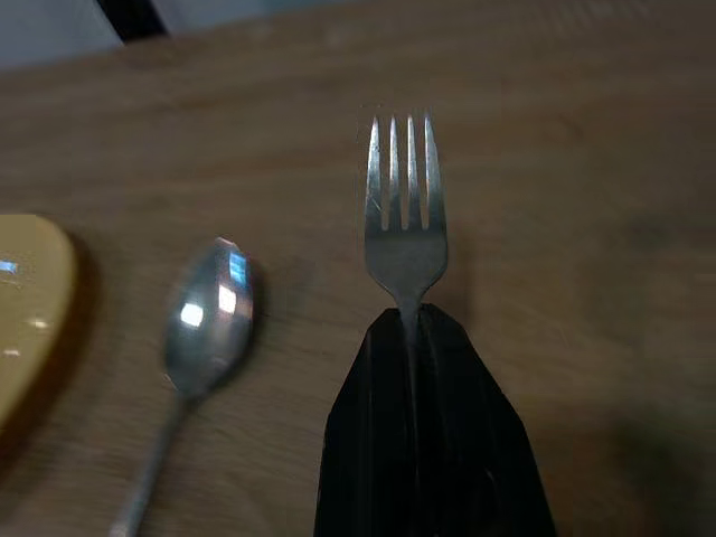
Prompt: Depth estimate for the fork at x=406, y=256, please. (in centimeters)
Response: approx. 11.6 cm

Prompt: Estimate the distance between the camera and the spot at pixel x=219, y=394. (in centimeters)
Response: approx. 17.7 cm

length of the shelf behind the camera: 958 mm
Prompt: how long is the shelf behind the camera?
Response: 958 mm

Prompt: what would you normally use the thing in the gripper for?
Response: picking up and eating food

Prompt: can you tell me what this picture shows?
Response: a black gripper holds a metal fork above a wooden surface, with a spoon and part of a yellow dish off to the left.

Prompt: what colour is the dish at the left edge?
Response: the dish at the left edge is yellow.

